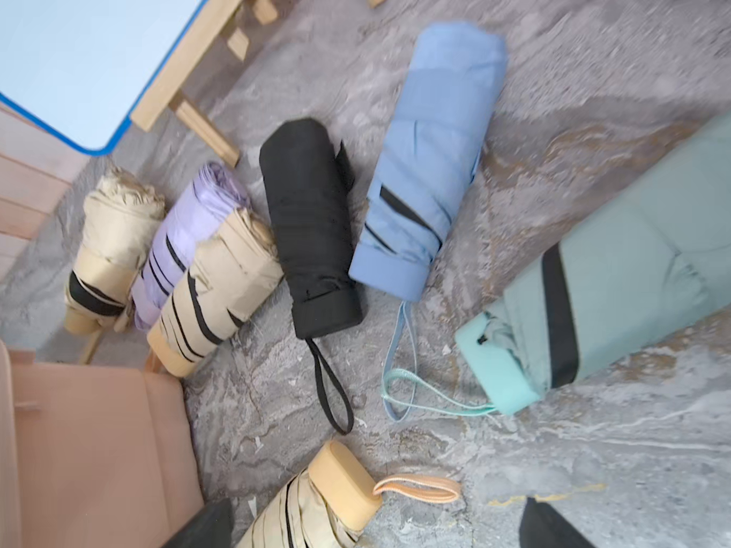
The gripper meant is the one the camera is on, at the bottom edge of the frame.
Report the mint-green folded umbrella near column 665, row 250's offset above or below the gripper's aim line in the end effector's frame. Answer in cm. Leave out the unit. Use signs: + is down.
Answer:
-4.1
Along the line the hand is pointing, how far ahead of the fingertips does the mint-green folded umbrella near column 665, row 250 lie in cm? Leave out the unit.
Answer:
9.3
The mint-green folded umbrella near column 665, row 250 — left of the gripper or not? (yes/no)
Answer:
No
